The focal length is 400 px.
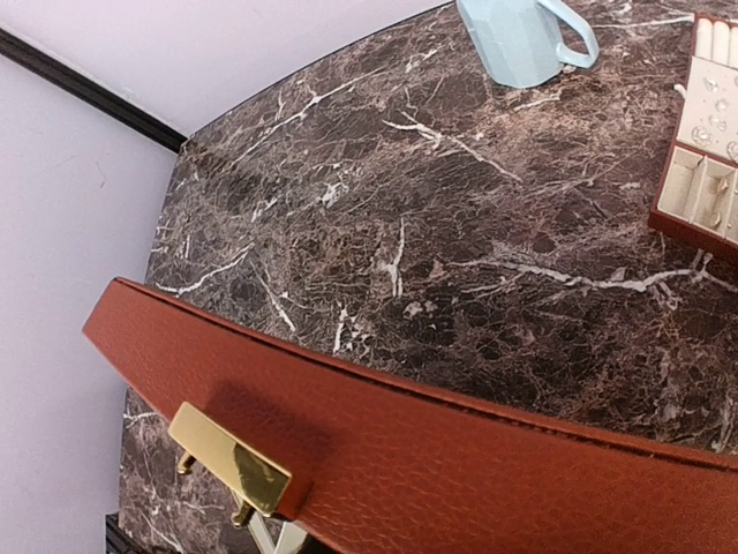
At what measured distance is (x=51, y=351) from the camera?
48.8cm

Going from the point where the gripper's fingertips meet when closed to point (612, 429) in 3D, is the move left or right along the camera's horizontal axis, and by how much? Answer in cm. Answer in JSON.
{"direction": "right", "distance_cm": 15.7}

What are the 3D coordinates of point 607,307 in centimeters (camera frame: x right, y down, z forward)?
(16.3, 1.9, 22.3)

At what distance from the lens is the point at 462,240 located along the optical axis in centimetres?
29.9

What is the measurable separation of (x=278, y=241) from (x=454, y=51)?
0.927 ft

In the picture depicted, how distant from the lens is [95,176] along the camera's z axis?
0.58 m

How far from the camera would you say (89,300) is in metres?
0.56

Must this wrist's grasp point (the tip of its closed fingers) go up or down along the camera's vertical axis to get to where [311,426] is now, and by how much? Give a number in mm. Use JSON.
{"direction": "up", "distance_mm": 26}

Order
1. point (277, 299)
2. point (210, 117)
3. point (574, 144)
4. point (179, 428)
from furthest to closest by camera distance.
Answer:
point (210, 117) > point (277, 299) > point (574, 144) > point (179, 428)

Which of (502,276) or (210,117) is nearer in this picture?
(502,276)

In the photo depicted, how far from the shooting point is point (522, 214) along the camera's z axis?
0.908 ft

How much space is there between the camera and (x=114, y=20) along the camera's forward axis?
0.44 meters

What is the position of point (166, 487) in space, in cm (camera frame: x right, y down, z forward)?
(-24.6, 26.9, 41.9)

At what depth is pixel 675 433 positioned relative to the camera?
0.567 feet

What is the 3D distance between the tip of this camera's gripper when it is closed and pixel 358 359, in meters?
0.23

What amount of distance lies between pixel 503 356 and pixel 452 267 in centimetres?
8.0

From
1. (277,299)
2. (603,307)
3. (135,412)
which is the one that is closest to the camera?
(603,307)

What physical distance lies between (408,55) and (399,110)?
0.281 feet

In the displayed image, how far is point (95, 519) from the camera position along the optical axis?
48.0 cm

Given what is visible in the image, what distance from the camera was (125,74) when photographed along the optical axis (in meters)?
0.55

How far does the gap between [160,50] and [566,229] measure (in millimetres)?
622

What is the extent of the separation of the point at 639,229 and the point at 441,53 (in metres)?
0.28

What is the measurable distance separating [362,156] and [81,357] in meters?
0.54

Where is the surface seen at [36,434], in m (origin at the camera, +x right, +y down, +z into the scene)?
(-0.500, 0.242, 0.438)

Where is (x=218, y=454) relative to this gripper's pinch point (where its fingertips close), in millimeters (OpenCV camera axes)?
(-25, -21, -31)

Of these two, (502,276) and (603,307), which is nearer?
(603,307)

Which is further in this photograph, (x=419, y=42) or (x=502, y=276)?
(x=419, y=42)
